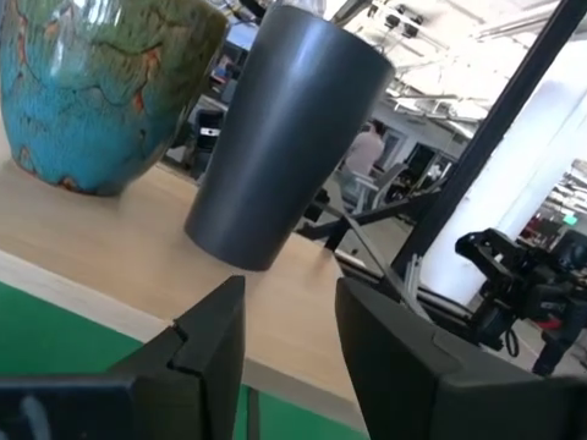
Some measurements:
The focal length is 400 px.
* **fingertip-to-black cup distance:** 11 cm
